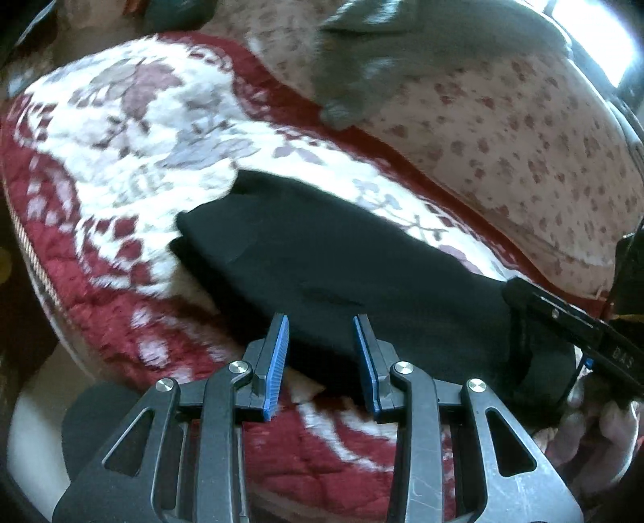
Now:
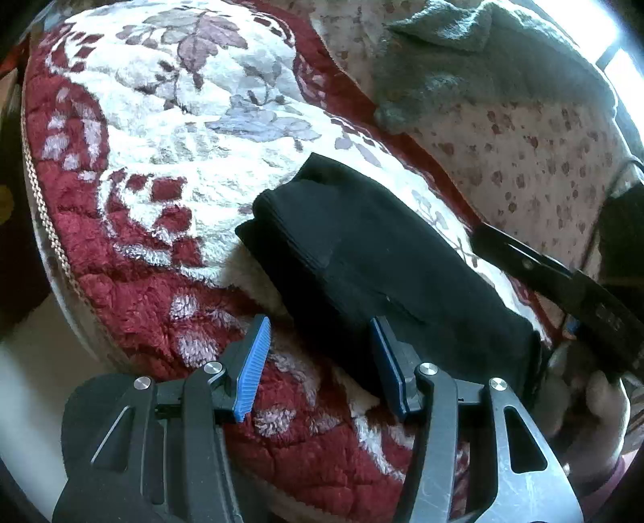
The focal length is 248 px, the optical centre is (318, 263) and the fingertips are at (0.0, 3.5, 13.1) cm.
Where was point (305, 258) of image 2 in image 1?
[216, 262]
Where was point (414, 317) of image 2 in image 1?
[357, 303]
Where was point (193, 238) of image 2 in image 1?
[145, 262]
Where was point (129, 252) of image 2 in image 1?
[100, 282]
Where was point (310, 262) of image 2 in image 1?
[221, 264]
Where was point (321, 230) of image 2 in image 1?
[233, 235]
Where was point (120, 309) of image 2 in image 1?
[98, 328]
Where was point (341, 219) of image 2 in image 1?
[257, 221]
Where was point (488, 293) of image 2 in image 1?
[453, 266]
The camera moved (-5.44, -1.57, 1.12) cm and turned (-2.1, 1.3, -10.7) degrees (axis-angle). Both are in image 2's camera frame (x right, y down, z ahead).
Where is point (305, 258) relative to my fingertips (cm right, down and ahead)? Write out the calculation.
Match in image 1: (216, 262)
Lens distortion: too large to triangulate
Depth by eye ≈ 11.8 cm
Right of the camera = (x - centre x) * depth / focal length = (305 - 318) * 11.8 / 248 = -0.6 cm
Down from the camera = (y - centre y) * depth / focal length = (258 - 263) * 11.8 / 248 = -0.2 cm
Offset = (right, down, depth) - fingertips = (-0.6, -0.2, 11.8) - (0.0, 3.5, 13.1) = (-0.6, -3.7, -1.3) cm
Between the fingers? no
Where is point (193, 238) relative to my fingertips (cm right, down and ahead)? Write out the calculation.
Match in image 1: (145, 262)
Lens distortion: too large to triangulate
Depth by eye ≈ 14.2 cm
Right of the camera ≈ -7.9 cm
Down from the camera ≈ -1.6 cm
Offset = (right, down, depth) - fingertips = (-7.9, -1.6, 14.2) - (0.0, 3.5, 13.1) = (-7.9, -5.1, 1.1) cm
Between the fingers? no
